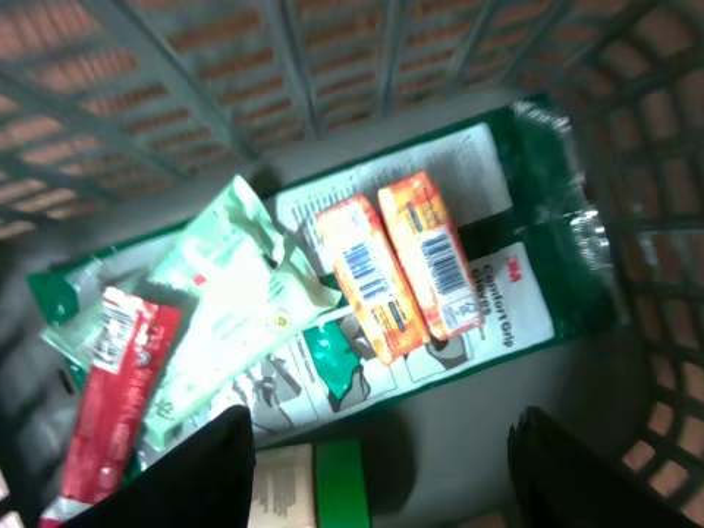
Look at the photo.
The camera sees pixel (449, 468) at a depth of 27.8 centimeters.
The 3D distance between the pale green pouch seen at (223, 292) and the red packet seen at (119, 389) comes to 6.7 centimeters.
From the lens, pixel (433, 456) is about 27.7 centimeters away.
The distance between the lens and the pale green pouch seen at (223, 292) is 24.2 centimeters.
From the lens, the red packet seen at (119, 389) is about 23.4 centimeters away.
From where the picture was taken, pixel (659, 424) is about 25.6 centimeters away.
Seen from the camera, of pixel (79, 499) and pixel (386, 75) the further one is pixel (79, 499).
